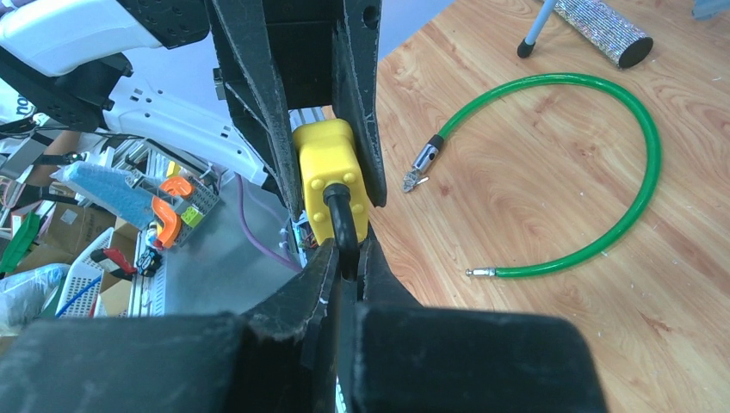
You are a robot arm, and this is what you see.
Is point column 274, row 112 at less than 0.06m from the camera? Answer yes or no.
no
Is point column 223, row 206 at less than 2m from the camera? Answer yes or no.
yes
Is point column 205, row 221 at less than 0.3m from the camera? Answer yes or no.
no
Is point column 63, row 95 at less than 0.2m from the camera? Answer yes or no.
no
